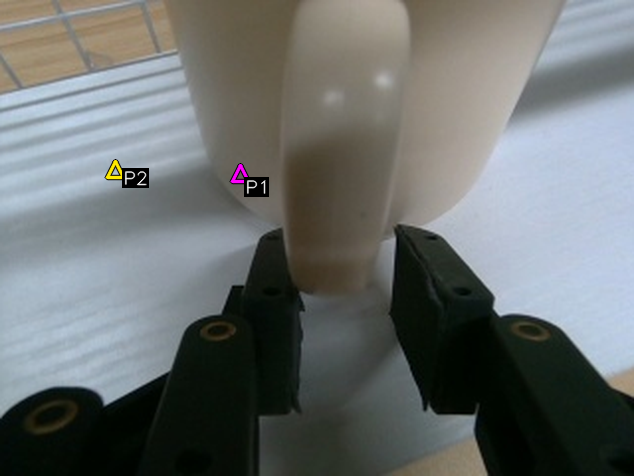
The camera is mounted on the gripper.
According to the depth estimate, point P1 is 9.1 cm from the camera.
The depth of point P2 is 13.2 cm.
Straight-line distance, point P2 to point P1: 6.3 cm.
